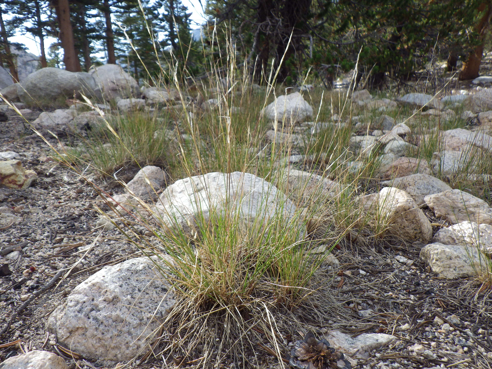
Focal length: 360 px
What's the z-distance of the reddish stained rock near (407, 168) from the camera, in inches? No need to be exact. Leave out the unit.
53
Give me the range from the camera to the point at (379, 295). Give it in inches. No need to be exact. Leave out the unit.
33
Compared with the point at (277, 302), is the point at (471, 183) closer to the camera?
nope
